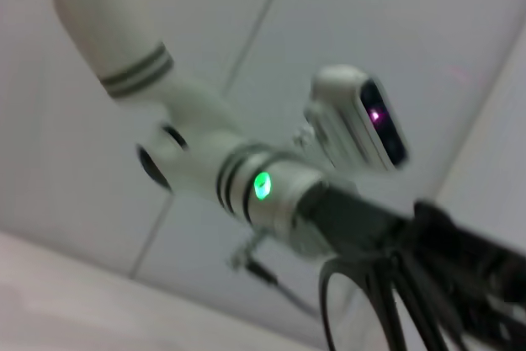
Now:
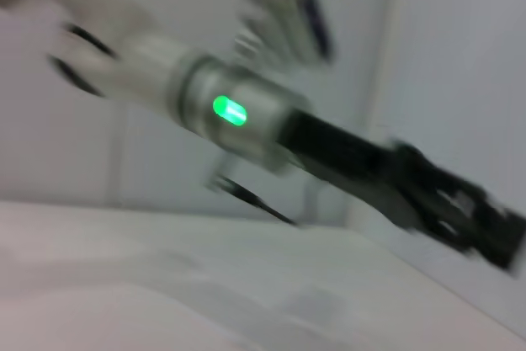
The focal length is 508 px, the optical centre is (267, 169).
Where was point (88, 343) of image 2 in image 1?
out of view
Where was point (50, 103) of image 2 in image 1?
[100, 167]
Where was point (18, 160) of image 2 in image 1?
[52, 212]
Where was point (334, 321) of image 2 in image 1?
out of view
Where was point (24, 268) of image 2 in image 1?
[26, 324]
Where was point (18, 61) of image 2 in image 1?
[85, 123]
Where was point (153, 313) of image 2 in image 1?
out of view
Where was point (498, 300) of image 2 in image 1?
out of view
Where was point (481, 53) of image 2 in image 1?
[516, 232]
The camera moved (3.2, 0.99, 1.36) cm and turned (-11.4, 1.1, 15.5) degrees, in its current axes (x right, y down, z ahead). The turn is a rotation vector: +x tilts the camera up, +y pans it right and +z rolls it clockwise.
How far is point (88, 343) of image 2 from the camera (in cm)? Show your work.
Match in image 1: out of view, so can't triangulate
Depth: about 41.6 cm
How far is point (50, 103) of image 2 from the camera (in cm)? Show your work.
Match in image 1: (100, 167)
Lens distortion: small
Without the rotation = (100, 167) rotated by (11.4, -1.1, -15.5) degrees = (79, 113)
Disparity in x = 79 - 50 = 29 px
Pixels from centre = 79 - 267 = -188 px
Depth = (focal length * move right - pixels from centre * move ahead) / disparity = (508 * 3.2 - (-188) * 1.36) / 29 = (1625.6 - (-255.68)) / 29 = 1881.28 / 29 = 64.9 cm
